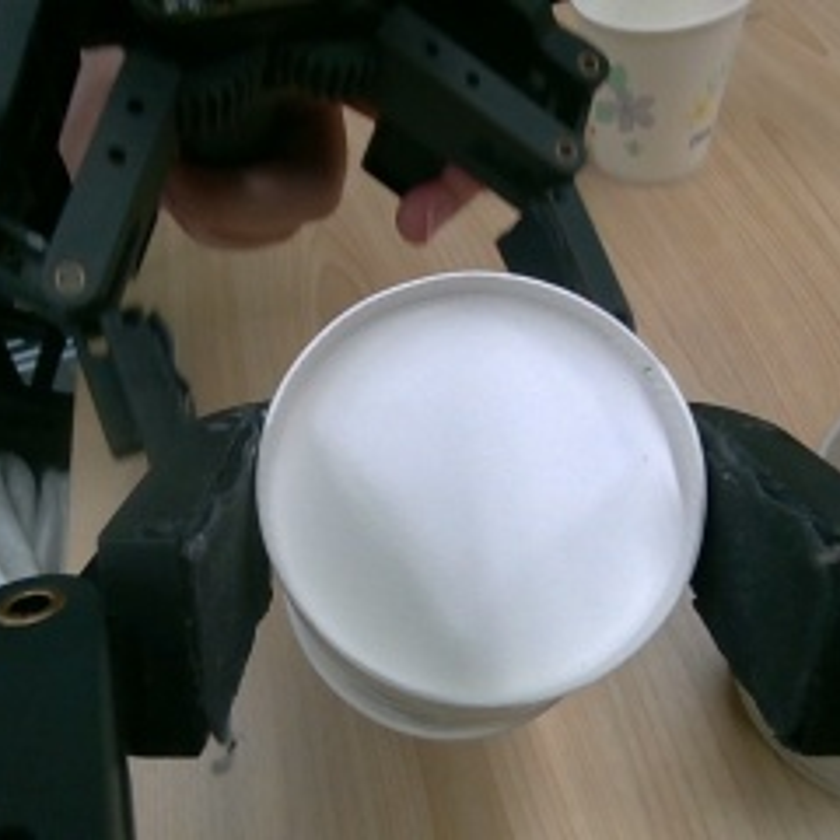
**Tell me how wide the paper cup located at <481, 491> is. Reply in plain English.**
From the image, the width of the paper cup located at <481, 491> is estimated at 5.1 centimetres.

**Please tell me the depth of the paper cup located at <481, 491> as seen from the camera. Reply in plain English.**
From the viewpoint of this photo, the paper cup located at <481, 491> is 8.9 centimetres away.

